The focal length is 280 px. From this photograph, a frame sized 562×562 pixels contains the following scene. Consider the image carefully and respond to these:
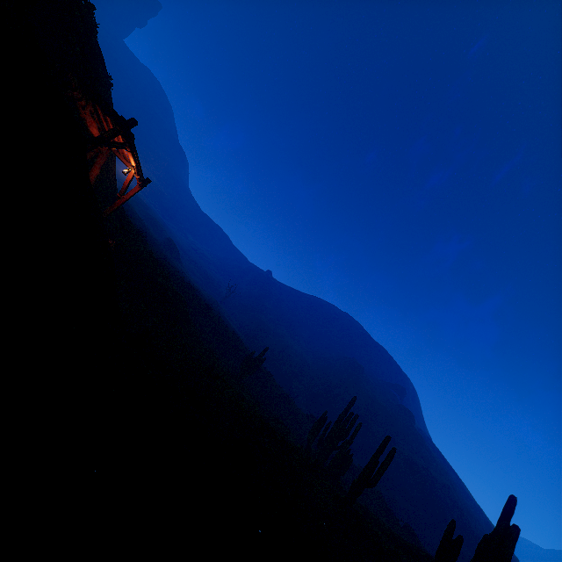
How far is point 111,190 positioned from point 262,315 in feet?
195

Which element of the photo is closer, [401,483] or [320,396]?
[401,483]

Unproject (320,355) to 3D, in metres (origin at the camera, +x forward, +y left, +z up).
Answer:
(74.88, -10.65, -19.77)

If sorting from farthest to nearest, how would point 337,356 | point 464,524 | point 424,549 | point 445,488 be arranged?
point 337,356 → point 445,488 → point 464,524 → point 424,549

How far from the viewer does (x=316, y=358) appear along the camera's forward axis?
7088cm

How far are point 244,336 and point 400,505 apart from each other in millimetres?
36564

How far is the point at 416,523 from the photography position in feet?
118

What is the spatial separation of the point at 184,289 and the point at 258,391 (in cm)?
1401

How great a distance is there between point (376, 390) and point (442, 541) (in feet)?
211

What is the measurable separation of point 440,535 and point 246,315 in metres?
50.3

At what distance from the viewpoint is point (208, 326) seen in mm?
31234

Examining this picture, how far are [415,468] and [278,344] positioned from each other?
3278cm

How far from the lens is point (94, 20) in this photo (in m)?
14.3

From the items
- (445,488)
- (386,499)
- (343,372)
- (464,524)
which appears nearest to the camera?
(386,499)

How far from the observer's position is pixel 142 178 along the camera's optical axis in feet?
46.8

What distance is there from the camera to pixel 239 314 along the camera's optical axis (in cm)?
6894

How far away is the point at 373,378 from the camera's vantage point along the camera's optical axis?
7394 cm

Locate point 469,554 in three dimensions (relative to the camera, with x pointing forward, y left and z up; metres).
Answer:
(35.44, -23.75, -34.50)

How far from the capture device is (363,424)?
50.8 meters

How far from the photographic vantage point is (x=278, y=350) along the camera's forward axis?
6131 centimetres

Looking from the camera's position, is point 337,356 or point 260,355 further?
point 337,356

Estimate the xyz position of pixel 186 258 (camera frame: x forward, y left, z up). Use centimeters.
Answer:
(7650, 2570, 610)

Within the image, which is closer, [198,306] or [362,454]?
[198,306]
